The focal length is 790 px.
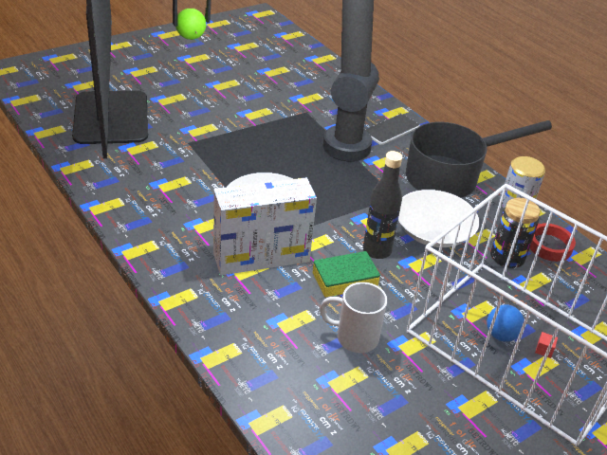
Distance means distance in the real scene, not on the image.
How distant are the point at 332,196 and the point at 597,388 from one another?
670 millimetres

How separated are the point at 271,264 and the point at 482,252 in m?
0.44

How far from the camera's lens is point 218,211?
1435 millimetres

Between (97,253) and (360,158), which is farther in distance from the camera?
(97,253)

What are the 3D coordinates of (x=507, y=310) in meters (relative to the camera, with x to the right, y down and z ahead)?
(0.364, 0.148, 1.403)

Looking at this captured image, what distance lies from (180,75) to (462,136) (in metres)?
0.76

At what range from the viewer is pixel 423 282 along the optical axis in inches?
60.65

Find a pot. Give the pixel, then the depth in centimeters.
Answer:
(454, 151), 185.4 centimeters

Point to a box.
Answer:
(263, 225)

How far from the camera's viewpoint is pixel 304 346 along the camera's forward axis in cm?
139.1

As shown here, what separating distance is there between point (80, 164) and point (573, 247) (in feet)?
3.51

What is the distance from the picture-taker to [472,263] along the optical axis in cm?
152.7

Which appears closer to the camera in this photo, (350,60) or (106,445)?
(350,60)

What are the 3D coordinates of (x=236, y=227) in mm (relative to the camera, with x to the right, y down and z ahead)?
(-122, -1, 1444)

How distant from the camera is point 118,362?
2.37 m

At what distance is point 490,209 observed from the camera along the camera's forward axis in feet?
5.69

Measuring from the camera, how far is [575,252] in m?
1.64

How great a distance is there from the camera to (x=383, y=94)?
6.827ft

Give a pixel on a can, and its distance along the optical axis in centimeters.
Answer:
[524,178], 166.3 centimeters
